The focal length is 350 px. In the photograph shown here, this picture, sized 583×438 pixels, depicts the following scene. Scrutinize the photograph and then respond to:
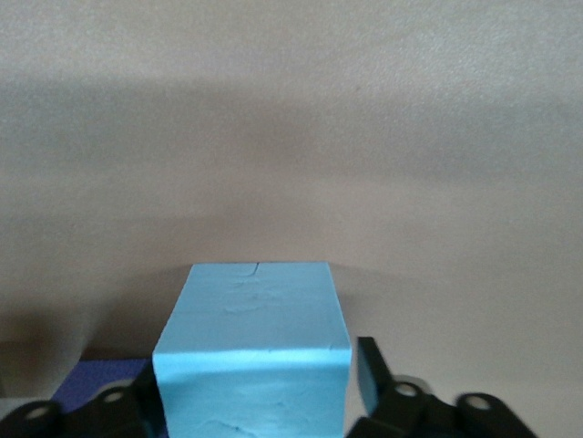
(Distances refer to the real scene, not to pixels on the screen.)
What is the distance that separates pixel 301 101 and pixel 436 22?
2.25 inches

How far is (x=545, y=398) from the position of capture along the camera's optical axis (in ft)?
0.648

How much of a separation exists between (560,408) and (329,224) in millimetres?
180

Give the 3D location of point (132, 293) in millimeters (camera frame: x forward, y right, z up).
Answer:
(160, -74, -33)

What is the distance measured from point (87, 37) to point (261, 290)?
0.368 feet

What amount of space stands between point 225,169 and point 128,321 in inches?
3.45

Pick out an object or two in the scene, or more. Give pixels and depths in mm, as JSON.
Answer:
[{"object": "blue block", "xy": [253, 350], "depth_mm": 108}]

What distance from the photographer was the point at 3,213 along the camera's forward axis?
5.69 inches

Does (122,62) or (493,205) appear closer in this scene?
(122,62)

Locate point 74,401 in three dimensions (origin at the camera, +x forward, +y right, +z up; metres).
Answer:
(0.145, -0.091, -0.075)

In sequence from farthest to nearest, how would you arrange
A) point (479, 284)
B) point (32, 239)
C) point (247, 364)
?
1. point (479, 284)
2. point (32, 239)
3. point (247, 364)

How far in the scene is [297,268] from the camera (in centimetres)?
15.5

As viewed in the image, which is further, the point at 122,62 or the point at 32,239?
the point at 32,239

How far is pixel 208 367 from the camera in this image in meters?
0.108

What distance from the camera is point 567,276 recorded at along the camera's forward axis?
170mm

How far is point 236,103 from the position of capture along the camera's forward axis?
13.5 centimetres

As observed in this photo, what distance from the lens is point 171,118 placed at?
0.444ft

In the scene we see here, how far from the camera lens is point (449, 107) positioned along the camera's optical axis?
0.459ft
